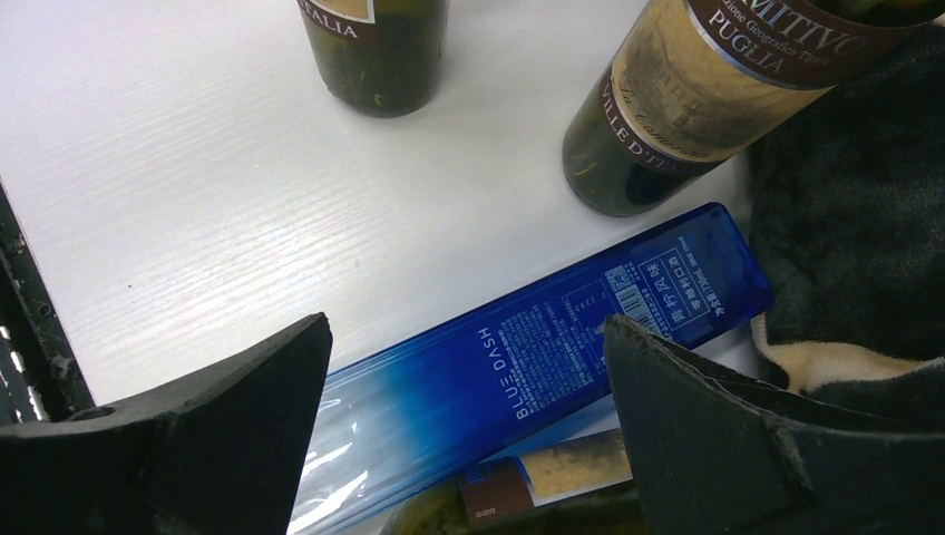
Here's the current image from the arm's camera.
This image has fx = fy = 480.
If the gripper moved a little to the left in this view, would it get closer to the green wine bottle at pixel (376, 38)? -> Yes.
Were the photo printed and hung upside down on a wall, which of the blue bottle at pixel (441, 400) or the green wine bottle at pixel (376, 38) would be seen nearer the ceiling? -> The blue bottle.
